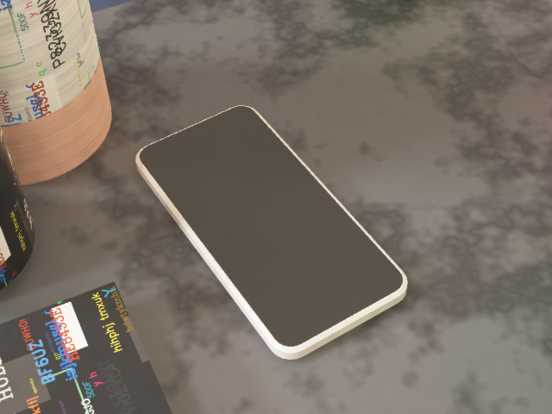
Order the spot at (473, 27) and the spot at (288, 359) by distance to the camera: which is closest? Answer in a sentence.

The spot at (288, 359) is closer to the camera.

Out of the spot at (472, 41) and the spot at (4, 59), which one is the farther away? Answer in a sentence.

That's the spot at (472, 41).

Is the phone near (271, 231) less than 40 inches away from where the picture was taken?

yes

